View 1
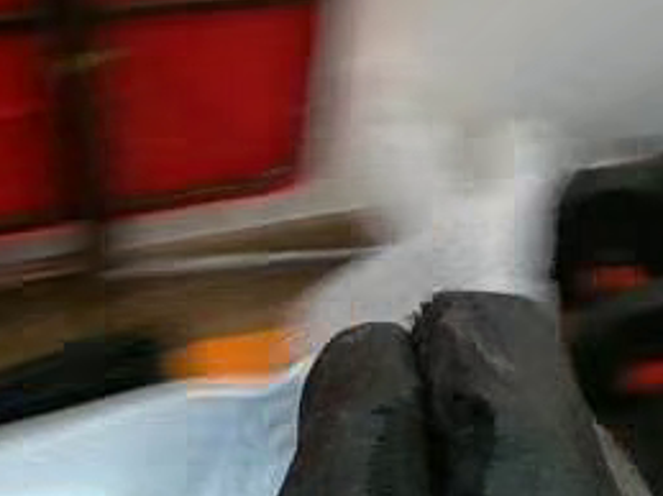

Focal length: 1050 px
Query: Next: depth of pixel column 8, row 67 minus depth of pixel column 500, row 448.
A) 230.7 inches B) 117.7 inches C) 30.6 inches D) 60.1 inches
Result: C) 30.6 inches
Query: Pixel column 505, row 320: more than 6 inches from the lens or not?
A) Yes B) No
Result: B) No
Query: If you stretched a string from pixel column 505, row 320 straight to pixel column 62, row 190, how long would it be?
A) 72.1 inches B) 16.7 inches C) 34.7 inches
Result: C) 34.7 inches
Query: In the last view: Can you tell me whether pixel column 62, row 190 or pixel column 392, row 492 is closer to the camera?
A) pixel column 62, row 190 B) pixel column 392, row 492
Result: B) pixel column 392, row 492
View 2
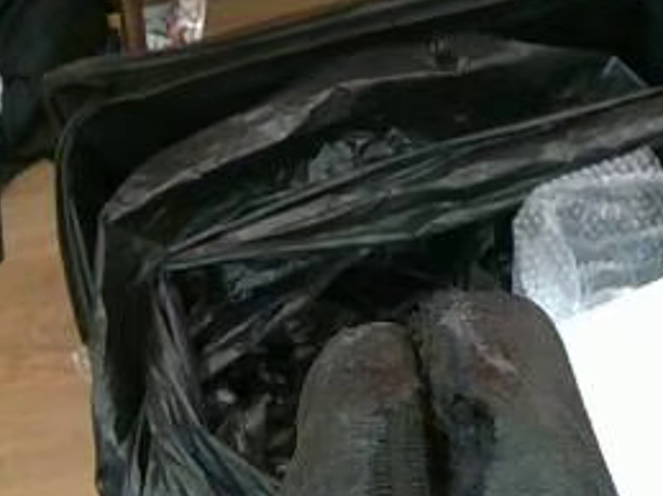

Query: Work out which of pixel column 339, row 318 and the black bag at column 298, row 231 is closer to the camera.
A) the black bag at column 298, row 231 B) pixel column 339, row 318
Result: A) the black bag at column 298, row 231
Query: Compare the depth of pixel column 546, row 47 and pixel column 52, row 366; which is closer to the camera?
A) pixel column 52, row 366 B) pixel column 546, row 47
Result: B) pixel column 546, row 47
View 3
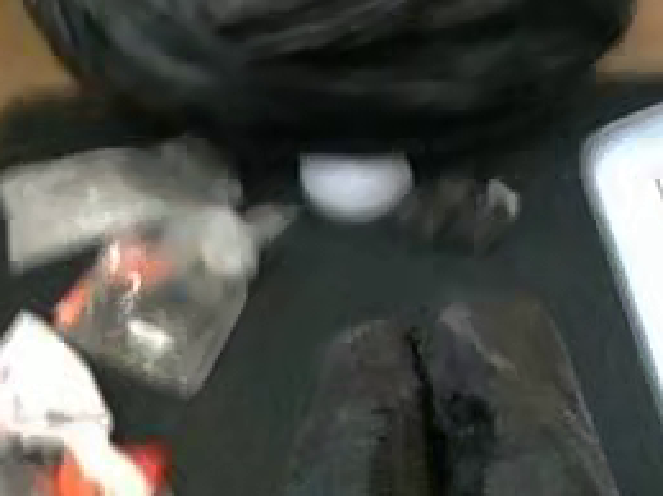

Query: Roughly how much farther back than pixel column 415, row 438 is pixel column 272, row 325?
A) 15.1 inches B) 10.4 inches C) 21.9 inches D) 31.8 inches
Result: D) 31.8 inches
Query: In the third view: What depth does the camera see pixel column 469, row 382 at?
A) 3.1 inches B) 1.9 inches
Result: A) 3.1 inches
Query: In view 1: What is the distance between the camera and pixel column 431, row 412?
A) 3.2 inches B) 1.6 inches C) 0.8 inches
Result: A) 3.2 inches
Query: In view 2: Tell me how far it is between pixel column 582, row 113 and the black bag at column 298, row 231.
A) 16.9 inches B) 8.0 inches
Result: B) 8.0 inches
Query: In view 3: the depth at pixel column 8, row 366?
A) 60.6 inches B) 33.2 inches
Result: B) 33.2 inches
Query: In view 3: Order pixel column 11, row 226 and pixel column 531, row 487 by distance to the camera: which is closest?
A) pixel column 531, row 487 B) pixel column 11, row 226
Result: A) pixel column 531, row 487
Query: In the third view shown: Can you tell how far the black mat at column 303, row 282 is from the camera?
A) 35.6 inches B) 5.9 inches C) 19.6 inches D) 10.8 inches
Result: A) 35.6 inches
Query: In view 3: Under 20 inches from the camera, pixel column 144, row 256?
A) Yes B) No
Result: B) No
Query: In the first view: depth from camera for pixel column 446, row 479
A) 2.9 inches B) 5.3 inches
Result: A) 2.9 inches
